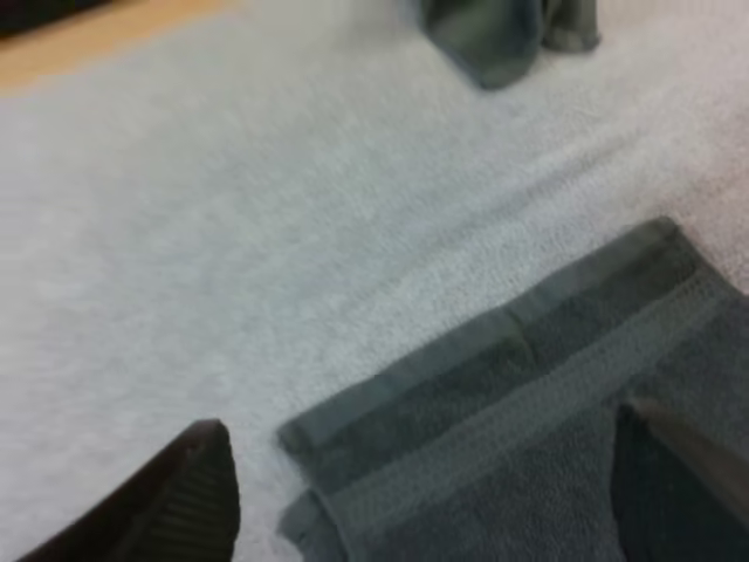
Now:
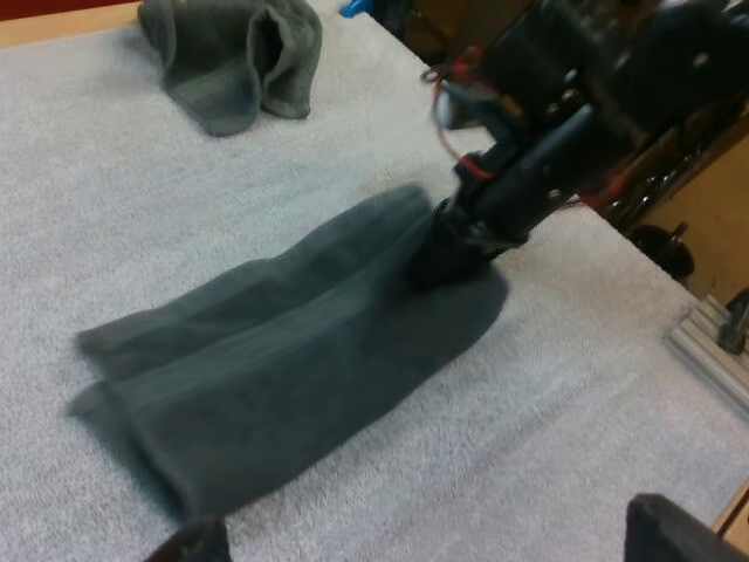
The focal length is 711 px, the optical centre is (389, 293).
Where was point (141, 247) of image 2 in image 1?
[422, 248]
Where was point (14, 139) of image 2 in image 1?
[272, 120]
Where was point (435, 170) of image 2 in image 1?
out of view
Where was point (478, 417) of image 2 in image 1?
out of view
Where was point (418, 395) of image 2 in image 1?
out of view
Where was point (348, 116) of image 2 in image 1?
[646, 40]
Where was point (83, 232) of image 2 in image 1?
[359, 233]
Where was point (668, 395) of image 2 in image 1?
out of view
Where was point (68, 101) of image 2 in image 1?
[323, 62]
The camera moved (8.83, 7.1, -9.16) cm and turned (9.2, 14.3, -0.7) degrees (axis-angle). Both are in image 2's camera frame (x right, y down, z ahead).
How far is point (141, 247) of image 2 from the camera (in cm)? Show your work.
In image 1: (422, 248)
Lens distortion: small
With the camera's turn undone = (422, 248) rotated by (-9.2, -14.3, 0.7) degrees = (242, 363)
Shift in y = 363 - 247 = 116 px
Pixels from centre = 363 - 293 = 70 px
Depth = (focal length * move down - pixels from centre * move ahead) / shift = (711 * 7.1 - 70 * (-9.16)) / 116 = (5048.1 - (-641.2)) / 116 = 5689.3 / 116 = 49.0 cm
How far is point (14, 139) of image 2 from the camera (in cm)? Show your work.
In image 1: (272, 120)
Lens distortion: small
With the camera's turn undone = (272, 120) rotated by (-9.2, -14.3, 0.7) degrees = (85, 227)
Shift in y = 227 - 139 = 88 px
Pixels from centre = 227 - 293 = -66 px
Depth = (focal length * move down - pixels from centre * move ahead) / shift = (711 * 7.1 - (-66) * (-9.16)) / 88 = (5048.1 - 604.56) / 88 = 4443.54 / 88 = 50.5 cm
